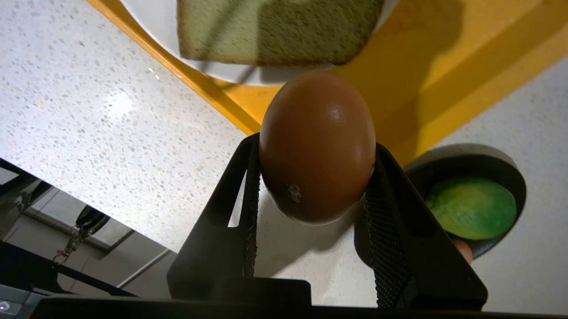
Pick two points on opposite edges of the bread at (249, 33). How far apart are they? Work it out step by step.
Actual span ≈ 13.0 cm
Edges: (178, 33), (371, 33)
Apparent span = 371 − 178 = 193 px
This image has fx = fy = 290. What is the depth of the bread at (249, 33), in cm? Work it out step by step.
Distance = focal length × actual span ÷ apparent span = 290 × 13.0 ÷ 193 = 19.5 cm
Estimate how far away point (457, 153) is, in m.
0.302
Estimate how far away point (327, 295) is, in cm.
44.8
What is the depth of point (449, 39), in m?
0.233
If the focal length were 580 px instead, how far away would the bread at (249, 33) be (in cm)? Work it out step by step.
Distance = focal length × actual span ÷ apparent span = 580 × 13.0 ÷ 193 = 39.1 cm
